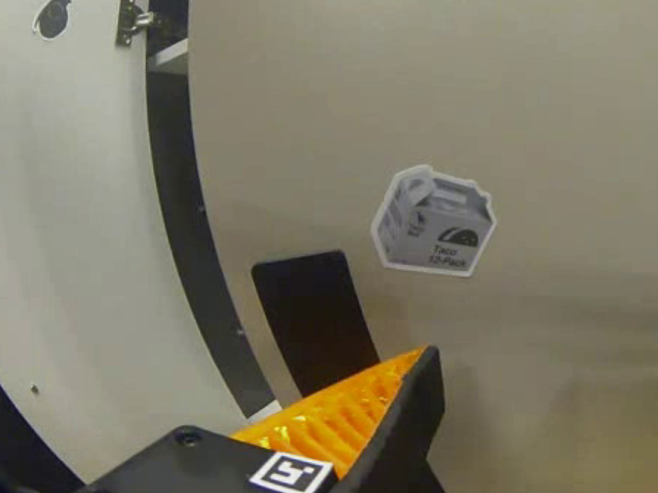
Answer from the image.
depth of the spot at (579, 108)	0.190 m.
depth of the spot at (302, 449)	0.107 m.
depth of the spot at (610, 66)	0.179 m.
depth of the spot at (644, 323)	0.207 m.
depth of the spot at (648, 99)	0.176 m.
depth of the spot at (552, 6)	0.181 m.
